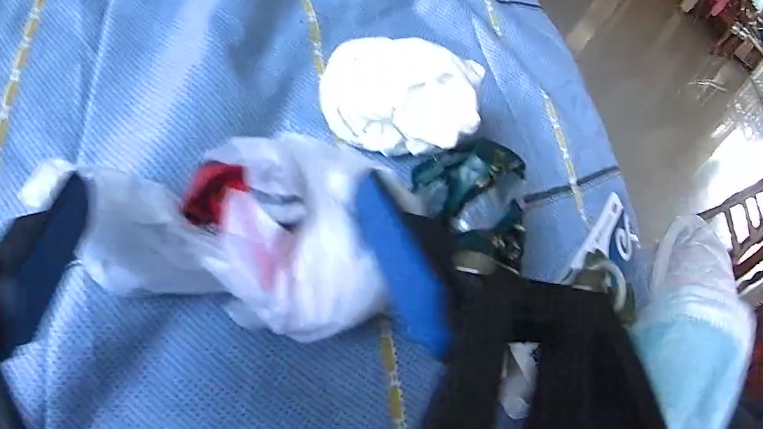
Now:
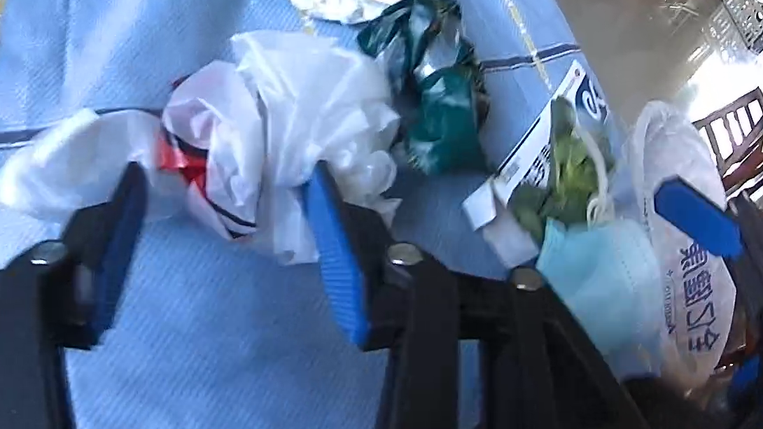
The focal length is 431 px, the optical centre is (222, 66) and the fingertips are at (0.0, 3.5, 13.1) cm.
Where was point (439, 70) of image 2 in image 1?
[481, 229]
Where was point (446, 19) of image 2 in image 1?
[501, 176]
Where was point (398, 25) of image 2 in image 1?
[446, 172]
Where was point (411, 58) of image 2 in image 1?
[451, 204]
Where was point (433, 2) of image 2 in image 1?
[490, 156]
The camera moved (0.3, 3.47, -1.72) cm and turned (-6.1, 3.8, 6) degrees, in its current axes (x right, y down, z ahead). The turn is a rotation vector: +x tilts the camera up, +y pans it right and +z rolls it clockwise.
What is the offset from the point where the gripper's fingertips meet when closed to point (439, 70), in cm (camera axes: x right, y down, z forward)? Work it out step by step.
In image 1: (481, 229)
Lens distortion: too large to triangulate
Estimated depth ≈ 14.5 cm
Right of the camera ≈ 8.0 cm
Down from the camera ≈ 0.1 cm
From the fingertips = (right, down, depth) − fingertips = (8.0, 0.1, 14.5) − (0.0, 3.5, 13.1) = (8.0, -3.4, 1.4) cm
Between the fingers? no
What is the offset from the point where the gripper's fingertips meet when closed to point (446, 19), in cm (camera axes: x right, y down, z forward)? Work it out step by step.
In image 1: (501, 176)
Lens distortion: too large to triangulate
Estimated depth ≈ 15.8 cm
Right of the camera ≈ 9.1 cm
Down from the camera ≈ -1.9 cm
From the fingertips = (right, down, depth) − fingertips = (9.1, -1.9, 15.8) − (0.0, 3.5, 13.1) = (9.1, -5.4, 2.7) cm
Between the fingers? no
